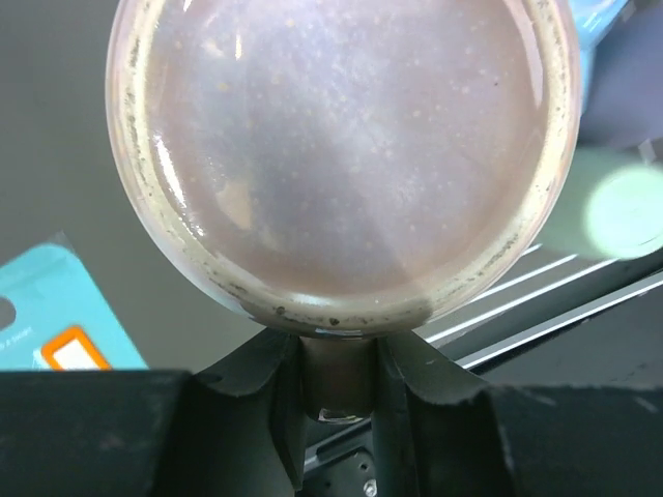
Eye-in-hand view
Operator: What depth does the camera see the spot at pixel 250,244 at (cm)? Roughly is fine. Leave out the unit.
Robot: 9
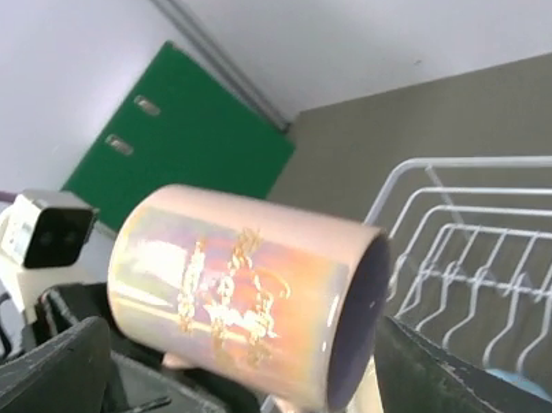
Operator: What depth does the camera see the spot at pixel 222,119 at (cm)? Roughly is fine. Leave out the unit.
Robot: 91
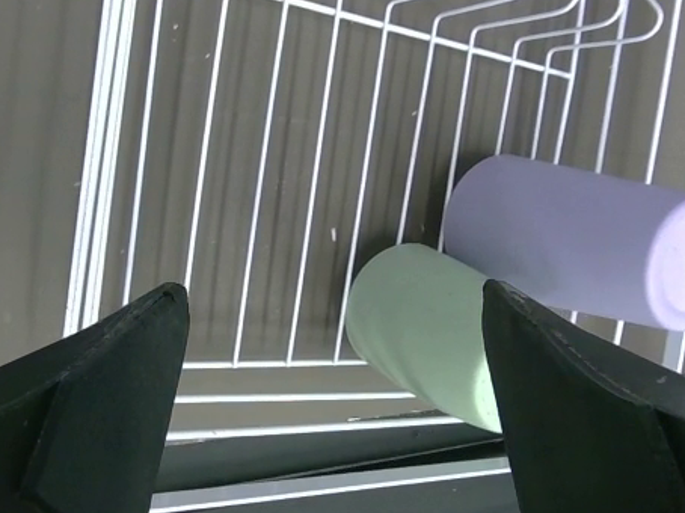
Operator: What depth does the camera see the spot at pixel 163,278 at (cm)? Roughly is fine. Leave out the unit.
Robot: 31
